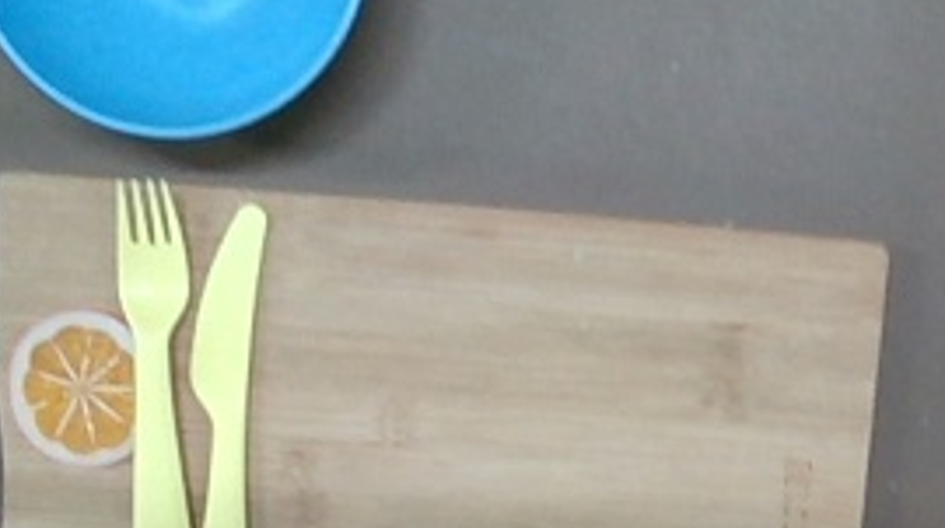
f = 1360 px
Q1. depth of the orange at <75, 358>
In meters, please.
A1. 0.496m or so.

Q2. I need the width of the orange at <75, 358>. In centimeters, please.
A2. About 4.5cm across.

